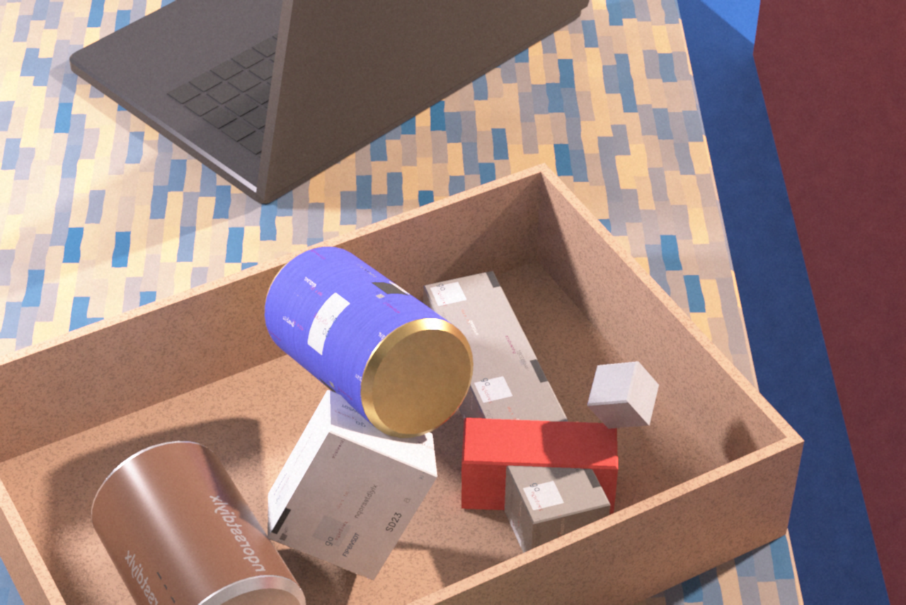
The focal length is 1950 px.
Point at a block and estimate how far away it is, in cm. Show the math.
Location: (532, 450)
Endpoints: (461, 463), (617, 468)
Apparent size = √((617 - 461)² + (468 - 463)²) = 156 px
Real size ≈ 8.3 cm
Distance = focal length · real size / apparent size = 1950 · 8.3 / 156 = 103.8 cm
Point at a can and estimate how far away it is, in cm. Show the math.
Location: (369, 341)
Endpoints: (331, 389), (405, 291)
Apparent size = √((405 - 331)² + (389 - 291)²) = 123 px
Real size ≈ 6.4 cm
Distance = focal length · real size / apparent size = 1950 · 6.4 / 123 = 101.5 cm
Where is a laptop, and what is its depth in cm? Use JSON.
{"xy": [316, 78], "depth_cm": 119.4}
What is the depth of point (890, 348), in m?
2.17
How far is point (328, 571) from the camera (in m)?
1.04
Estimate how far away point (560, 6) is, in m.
1.38
